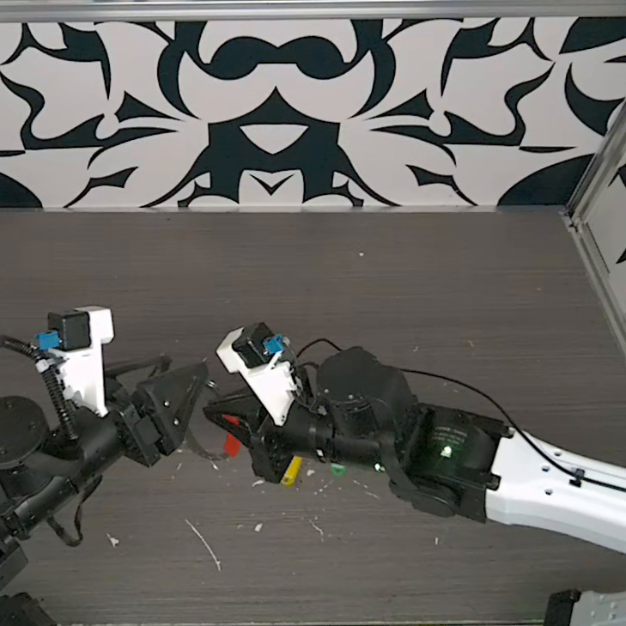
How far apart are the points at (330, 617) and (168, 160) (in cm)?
78.2
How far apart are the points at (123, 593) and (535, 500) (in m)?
0.541
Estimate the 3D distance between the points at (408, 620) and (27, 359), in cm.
57.5
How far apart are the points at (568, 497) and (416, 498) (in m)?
0.113
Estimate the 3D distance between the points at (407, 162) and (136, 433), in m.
0.840
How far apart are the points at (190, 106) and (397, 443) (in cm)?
75.3
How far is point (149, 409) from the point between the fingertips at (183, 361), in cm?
7.5
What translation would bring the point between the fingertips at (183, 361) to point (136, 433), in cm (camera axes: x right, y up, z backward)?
-3.1, -4.9, 8.9
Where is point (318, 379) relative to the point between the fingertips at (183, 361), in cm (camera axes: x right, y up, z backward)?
12.0, -0.1, 10.3
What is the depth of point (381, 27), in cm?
99.9
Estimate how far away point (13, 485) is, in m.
0.472
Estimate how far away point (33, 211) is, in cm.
126.8
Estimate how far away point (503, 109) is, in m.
1.118
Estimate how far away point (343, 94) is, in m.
1.093
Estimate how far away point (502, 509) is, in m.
0.507
